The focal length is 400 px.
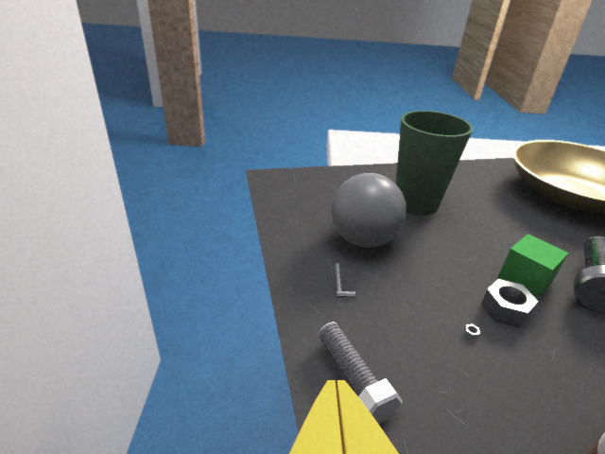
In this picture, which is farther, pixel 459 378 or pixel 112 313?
pixel 112 313

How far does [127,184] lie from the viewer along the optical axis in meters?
1.631

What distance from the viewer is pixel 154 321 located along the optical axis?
106.8 cm

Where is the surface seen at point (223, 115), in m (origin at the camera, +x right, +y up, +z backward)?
(-0.453, 0.638, -2.318)

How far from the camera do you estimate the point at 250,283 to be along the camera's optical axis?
1.205 meters

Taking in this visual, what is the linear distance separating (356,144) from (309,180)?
0.135 meters

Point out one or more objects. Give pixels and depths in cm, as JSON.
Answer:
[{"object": "hex key", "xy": [339, 286], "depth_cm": 32.9}, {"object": "ball", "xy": [369, 210], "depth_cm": 33.6}, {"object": "bolt", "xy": [360, 375], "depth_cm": 24.6}, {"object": "block", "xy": [532, 264], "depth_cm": 32.4}, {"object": "nut", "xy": [473, 329], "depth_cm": 30.2}, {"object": "cup", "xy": [428, 157], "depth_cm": 38.5}]

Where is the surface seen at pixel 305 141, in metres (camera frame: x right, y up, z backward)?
(0.017, 0.442, -2.085)

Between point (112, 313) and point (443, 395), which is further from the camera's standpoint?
point (112, 313)

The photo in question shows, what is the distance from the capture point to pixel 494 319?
1.019 feet

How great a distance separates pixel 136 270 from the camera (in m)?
0.792

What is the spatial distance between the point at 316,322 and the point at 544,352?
0.543 ft

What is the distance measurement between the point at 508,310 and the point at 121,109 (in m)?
2.453

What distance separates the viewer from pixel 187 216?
58.02 inches

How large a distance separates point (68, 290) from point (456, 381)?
513 millimetres

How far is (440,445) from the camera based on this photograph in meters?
0.232

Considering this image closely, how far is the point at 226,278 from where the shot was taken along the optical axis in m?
1.216

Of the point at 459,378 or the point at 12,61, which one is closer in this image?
the point at 459,378
